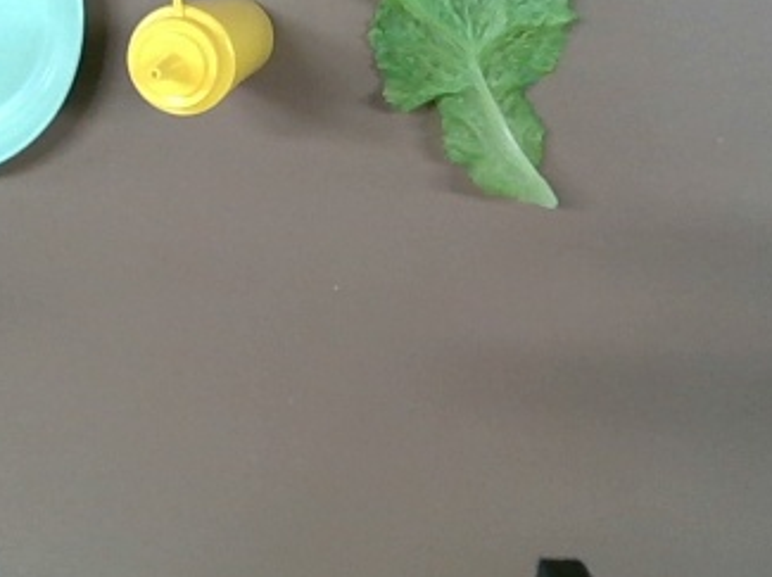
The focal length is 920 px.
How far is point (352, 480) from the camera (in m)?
0.61
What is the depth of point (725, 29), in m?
0.52
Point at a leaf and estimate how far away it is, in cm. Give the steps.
Location: (476, 17)
Opposite edges: (375, 46), (557, 59)
Size in the image = √((557 − 375)² + (59 − 46)²) = 182 px
Real size ≈ 10.4 cm
Depth = focal length × real size ÷ size in the image = 920 × 10.4 ÷ 182 = 52.6 cm
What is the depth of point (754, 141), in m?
0.53
